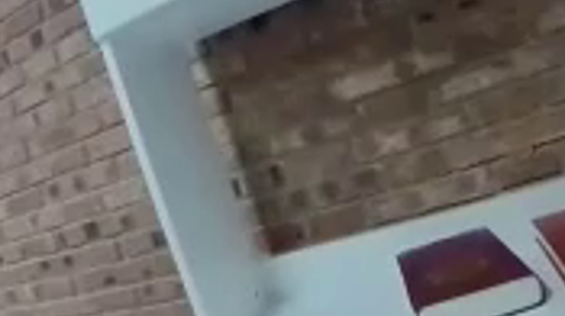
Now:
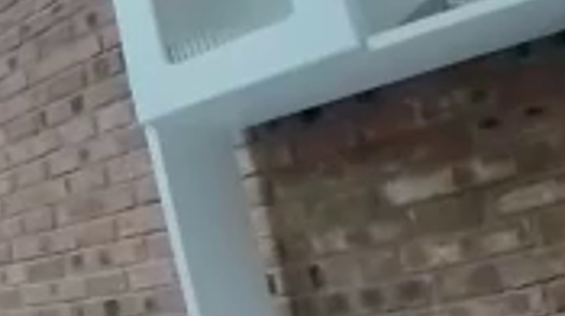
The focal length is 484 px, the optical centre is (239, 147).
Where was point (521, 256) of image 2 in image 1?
[465, 139]
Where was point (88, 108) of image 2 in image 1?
[48, 41]
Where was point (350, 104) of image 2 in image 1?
[294, 9]
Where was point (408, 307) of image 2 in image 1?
[363, 196]
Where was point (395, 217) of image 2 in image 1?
[345, 112]
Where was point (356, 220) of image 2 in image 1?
[309, 119]
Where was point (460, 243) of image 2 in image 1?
[407, 131]
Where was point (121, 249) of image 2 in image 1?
[93, 173]
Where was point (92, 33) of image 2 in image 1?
out of view
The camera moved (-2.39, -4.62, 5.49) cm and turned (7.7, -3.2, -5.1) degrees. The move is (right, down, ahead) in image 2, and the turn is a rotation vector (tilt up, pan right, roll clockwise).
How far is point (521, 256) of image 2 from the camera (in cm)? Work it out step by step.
In image 1: (465, 139)
Lens distortion: too large to triangulate
Estimated depth ≈ 70.7 cm
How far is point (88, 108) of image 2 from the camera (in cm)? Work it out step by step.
In image 1: (48, 41)
Lens distortion: too large to triangulate
Estimated depth ≈ 105.7 cm
